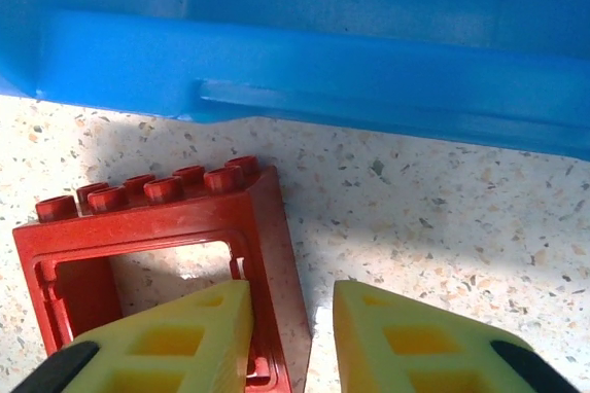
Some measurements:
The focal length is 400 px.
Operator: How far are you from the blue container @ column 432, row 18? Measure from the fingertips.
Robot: roughly 0.080 meters
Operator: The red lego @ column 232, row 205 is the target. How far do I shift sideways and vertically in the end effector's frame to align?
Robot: left by 0.013 meters, up by 0.022 meters
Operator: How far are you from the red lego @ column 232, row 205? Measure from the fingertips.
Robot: roughly 0.026 meters
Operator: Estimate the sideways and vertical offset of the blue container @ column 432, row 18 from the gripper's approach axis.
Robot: right by 0.037 meters, up by 0.057 meters
